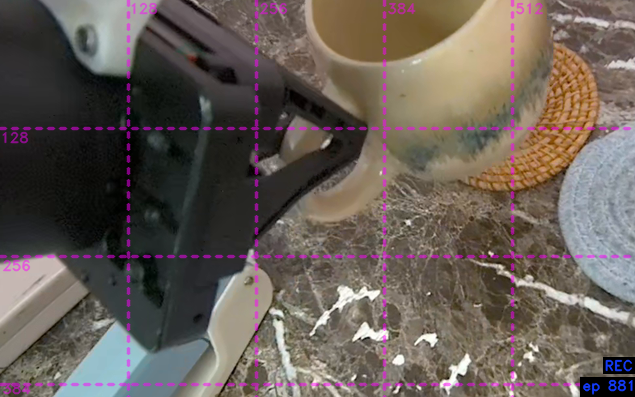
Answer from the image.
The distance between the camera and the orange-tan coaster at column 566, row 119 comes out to 0.30m.
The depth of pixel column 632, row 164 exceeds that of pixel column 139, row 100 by 0.12m.
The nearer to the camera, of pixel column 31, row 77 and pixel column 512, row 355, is pixel column 31, row 77.
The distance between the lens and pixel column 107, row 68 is 0.14m.
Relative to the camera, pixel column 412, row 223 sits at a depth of 0.32m.
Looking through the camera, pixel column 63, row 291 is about 0.42m away.
